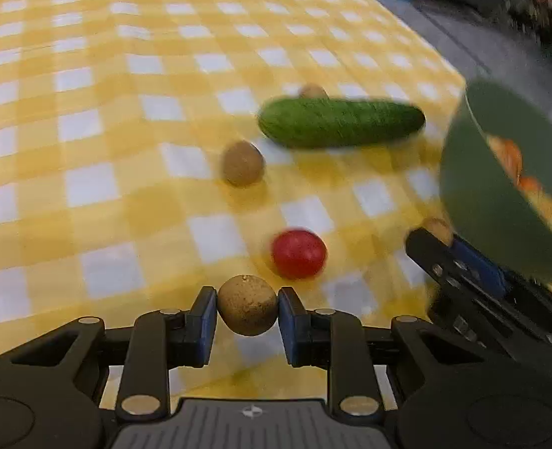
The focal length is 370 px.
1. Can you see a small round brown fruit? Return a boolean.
true
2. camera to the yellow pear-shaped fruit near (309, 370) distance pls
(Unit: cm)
no yellow pear-shaped fruit visible
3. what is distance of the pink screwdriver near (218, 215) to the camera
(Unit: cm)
can't see any pink screwdriver
